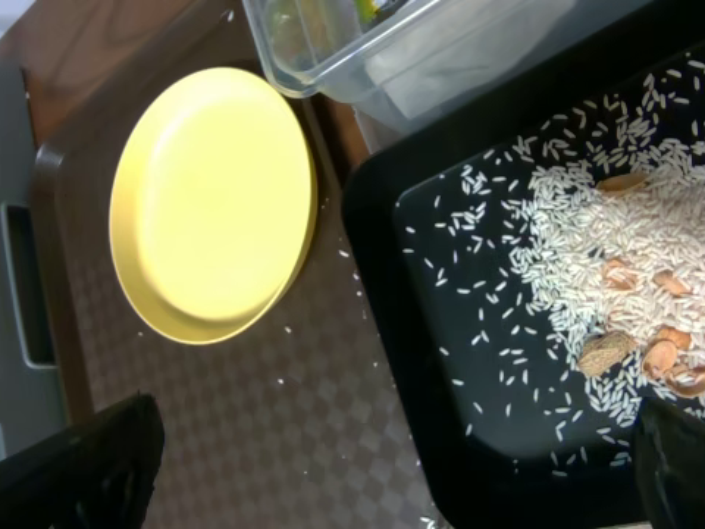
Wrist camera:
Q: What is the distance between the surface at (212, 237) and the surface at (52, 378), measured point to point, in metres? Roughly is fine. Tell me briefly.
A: They're about 0.20 meters apart.
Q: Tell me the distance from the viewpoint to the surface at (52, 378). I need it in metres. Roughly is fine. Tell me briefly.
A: The surface at (52, 378) sits about 0.41 meters away.
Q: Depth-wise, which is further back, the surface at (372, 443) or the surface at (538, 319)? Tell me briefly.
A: The surface at (372, 443) is the farther one.
